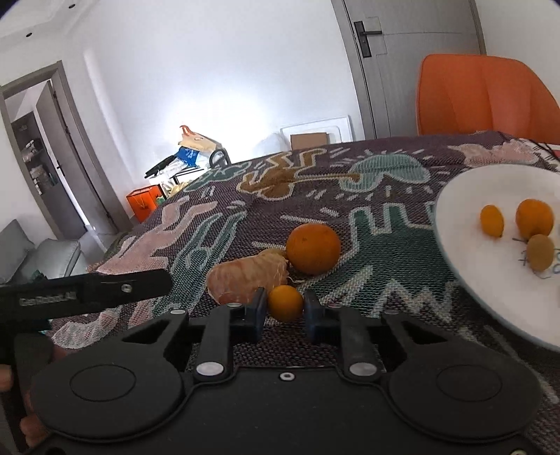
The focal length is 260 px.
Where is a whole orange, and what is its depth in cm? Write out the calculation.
Pixel: (313, 249)
Opposite edges: (289, 261), (338, 236)
Size in pixels = √((338 − 289)² + (261 − 236)²) = 55 px
Real size ≈ 4.2 cm
Distance = focal length × real size / size in pixels = 260 × 4.2 / 55 = 19.9 cm
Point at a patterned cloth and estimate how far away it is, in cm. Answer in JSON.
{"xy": [368, 280], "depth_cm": 18.4}
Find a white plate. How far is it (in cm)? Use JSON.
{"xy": [466, 210], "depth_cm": 17.7}
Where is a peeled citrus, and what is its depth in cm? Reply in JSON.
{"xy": [245, 282], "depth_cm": 19.1}
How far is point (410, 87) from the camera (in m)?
1.253
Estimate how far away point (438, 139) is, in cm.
35.4
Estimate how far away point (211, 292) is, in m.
0.200
